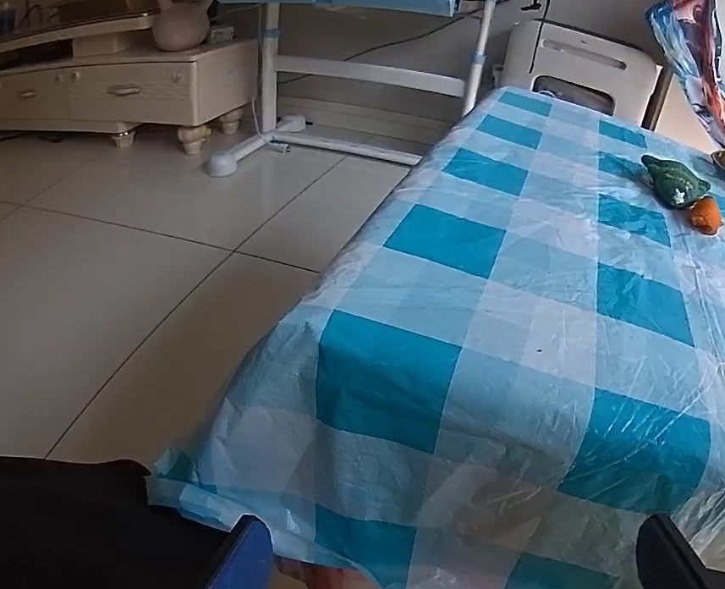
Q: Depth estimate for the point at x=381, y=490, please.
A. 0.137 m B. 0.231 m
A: B
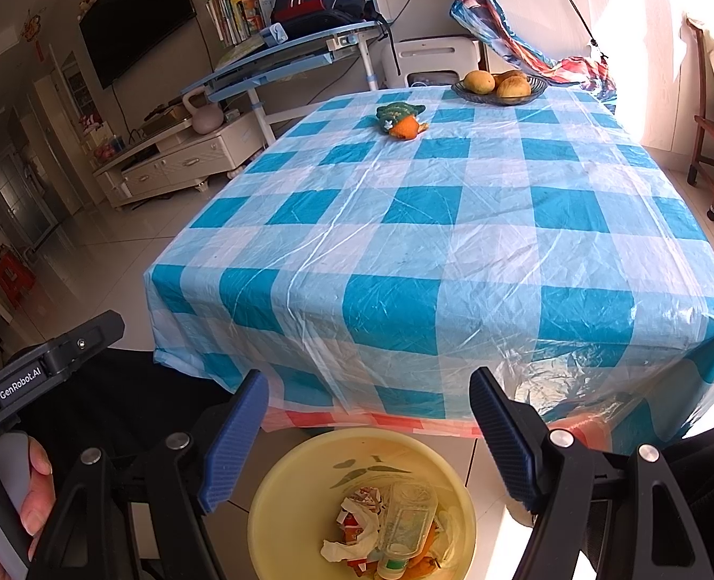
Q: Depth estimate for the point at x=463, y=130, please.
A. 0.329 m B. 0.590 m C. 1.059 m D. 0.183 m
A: A
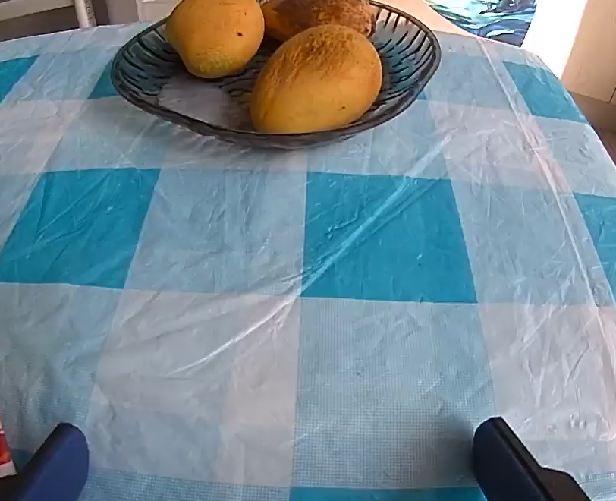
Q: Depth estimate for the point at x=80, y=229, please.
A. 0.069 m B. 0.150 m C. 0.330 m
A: B
